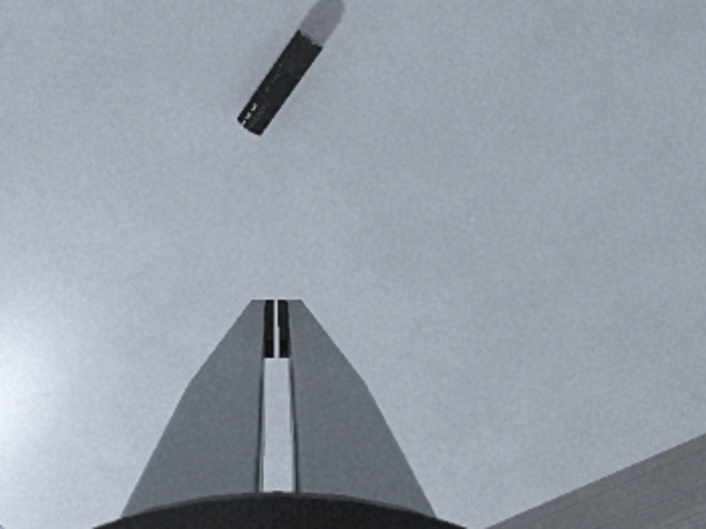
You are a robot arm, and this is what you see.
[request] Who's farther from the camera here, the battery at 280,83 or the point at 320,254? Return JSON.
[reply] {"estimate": "point at 320,254"}
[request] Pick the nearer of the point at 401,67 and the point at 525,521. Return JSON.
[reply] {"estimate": "point at 401,67"}
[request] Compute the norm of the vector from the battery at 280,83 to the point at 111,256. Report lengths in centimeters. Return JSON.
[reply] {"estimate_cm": 17.5}
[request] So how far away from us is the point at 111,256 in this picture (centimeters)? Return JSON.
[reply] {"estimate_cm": 39.4}
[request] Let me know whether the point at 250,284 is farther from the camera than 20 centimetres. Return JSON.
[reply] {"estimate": true}
